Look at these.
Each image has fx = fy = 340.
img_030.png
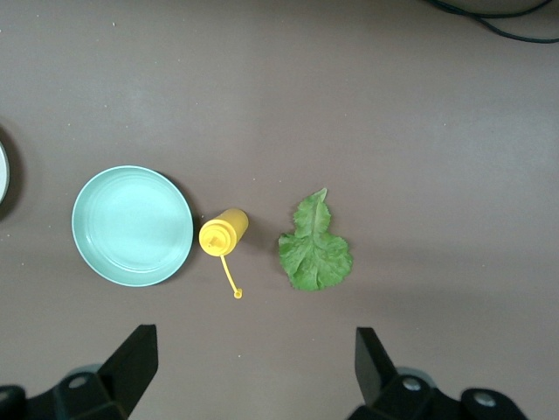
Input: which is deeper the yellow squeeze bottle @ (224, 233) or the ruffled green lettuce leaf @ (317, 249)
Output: I think the ruffled green lettuce leaf.
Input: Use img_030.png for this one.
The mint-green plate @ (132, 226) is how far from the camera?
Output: About 56.1 centimetres.
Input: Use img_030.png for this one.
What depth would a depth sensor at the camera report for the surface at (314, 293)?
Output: It's about 57.8 centimetres away.
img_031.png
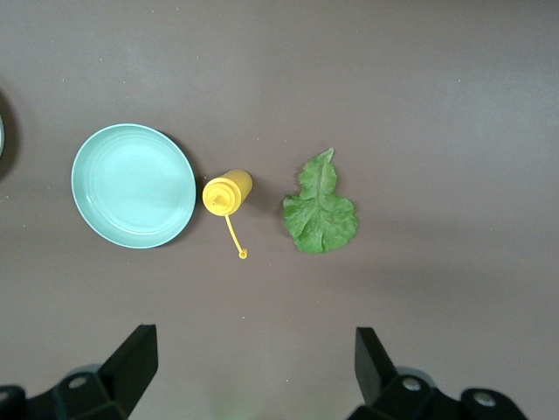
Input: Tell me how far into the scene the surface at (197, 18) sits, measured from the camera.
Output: Close to 49.5 centimetres.
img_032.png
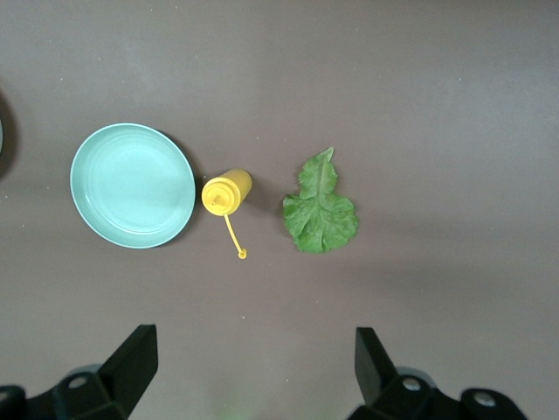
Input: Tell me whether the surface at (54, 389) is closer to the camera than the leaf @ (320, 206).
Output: Yes.
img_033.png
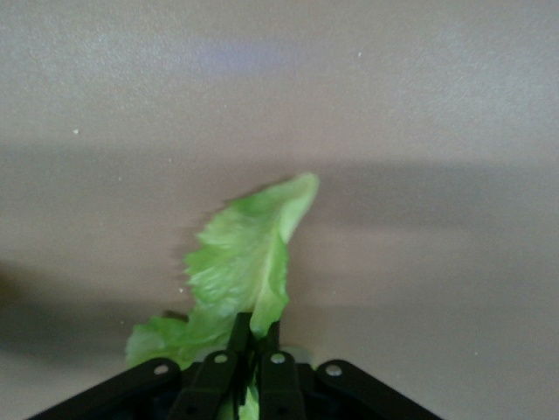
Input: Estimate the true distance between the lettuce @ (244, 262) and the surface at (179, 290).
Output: ~3.7 centimetres
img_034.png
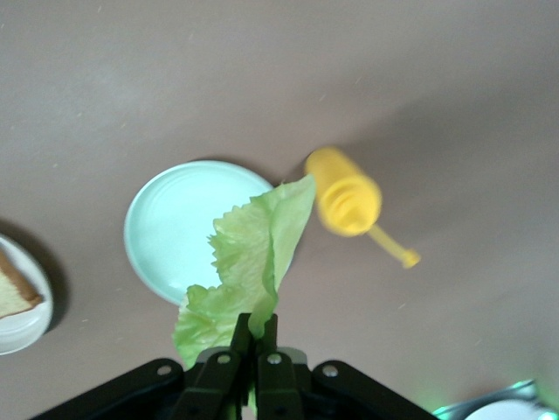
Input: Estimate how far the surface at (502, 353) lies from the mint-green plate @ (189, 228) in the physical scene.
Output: ~52.1 centimetres
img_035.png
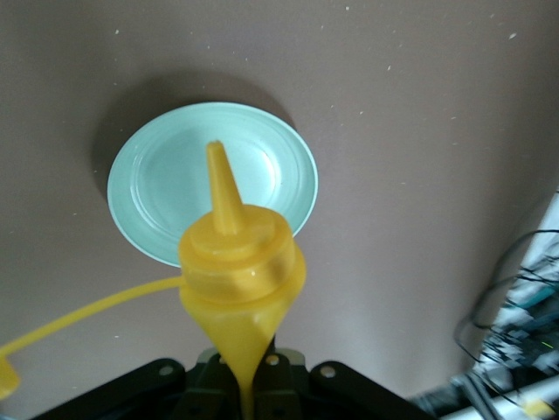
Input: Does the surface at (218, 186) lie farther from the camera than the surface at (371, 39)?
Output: No.
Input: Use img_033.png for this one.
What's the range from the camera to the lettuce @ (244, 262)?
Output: Around 15.1 centimetres.
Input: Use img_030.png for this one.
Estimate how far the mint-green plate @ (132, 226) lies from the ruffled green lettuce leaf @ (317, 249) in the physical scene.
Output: Around 31.0 centimetres, point to point.
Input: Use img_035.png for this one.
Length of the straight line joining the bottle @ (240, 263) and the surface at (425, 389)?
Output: Roughly 113.8 centimetres.
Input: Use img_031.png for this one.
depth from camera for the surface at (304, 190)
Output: It's 54.2 centimetres away.
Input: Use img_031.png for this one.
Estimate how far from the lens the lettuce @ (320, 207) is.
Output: I'd estimate 54.4 centimetres.
